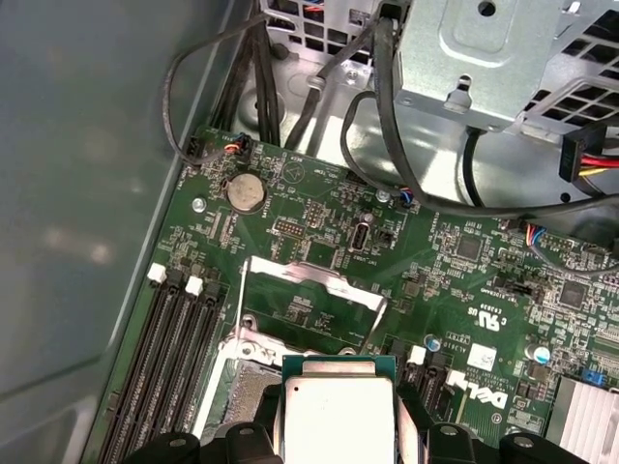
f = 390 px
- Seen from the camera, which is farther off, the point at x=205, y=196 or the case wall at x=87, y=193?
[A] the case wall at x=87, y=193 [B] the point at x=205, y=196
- B
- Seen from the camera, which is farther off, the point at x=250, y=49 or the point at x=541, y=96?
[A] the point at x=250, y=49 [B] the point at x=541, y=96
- A
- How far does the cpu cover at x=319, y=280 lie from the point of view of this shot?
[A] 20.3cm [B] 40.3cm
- A
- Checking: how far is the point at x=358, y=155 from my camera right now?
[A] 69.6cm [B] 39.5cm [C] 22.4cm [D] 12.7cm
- C
